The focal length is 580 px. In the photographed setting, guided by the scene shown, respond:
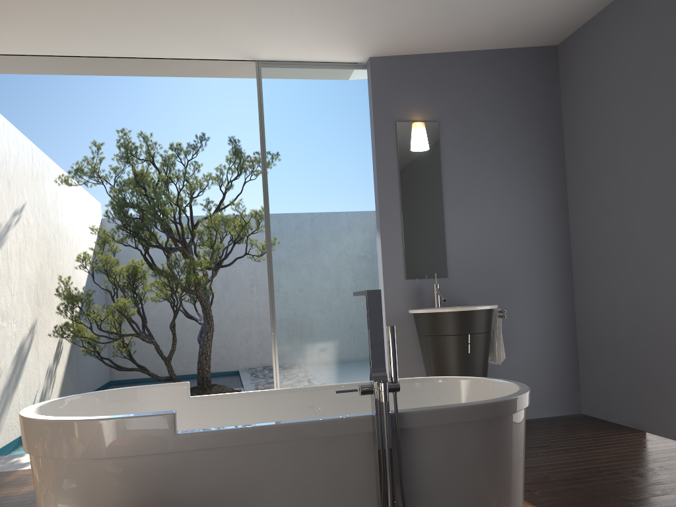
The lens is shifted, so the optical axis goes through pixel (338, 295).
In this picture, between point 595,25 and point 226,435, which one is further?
point 595,25

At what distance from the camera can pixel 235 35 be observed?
4154 millimetres

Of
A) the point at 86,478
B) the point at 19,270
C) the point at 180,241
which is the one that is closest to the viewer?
the point at 86,478

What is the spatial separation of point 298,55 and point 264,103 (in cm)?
45

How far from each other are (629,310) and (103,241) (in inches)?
226

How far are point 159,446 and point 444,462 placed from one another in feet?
3.38

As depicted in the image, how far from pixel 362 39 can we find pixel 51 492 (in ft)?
12.0

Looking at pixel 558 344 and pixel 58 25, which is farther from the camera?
pixel 558 344

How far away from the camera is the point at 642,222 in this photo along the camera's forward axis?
412 cm

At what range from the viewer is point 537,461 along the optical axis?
3608 millimetres

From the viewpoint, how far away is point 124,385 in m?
9.51

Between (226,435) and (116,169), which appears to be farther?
(116,169)

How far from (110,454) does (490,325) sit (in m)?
2.90

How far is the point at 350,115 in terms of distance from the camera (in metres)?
4.74

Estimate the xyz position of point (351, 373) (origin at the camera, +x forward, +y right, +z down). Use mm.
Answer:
(4680, 108, 626)

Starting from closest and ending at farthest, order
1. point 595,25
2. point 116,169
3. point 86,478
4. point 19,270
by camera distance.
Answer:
point 86,478, point 595,25, point 19,270, point 116,169

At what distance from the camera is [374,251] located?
4.75m

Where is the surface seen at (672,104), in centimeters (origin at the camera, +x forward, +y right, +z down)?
(379, 217, -124)

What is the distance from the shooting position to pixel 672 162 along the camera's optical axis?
3817mm

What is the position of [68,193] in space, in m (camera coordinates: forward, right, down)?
(7.78, -3.59, -1.37)

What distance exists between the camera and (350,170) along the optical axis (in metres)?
4.73

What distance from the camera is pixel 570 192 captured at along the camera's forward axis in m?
4.93

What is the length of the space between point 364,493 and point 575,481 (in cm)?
163
